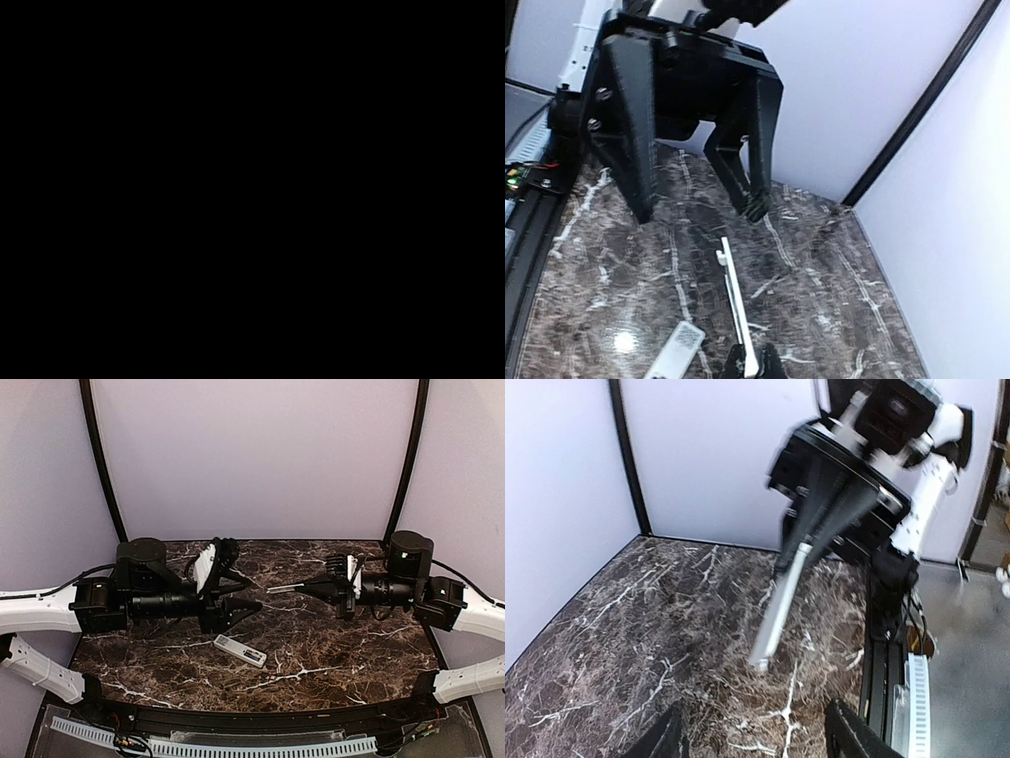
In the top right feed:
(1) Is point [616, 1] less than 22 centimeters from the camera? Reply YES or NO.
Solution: NO
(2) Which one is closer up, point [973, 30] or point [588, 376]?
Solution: point [588, 376]
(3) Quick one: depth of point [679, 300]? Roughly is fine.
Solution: 46 centimeters
